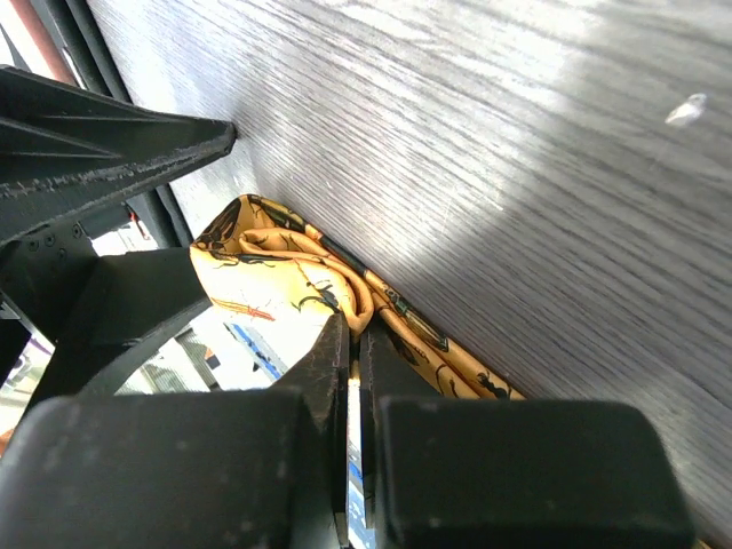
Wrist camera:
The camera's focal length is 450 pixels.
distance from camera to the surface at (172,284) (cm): 20.0
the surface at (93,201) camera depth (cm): 13.9
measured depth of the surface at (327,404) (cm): 7.8
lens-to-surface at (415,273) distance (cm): 11.8
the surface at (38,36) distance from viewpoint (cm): 31.8
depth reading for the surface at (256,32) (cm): 11.5
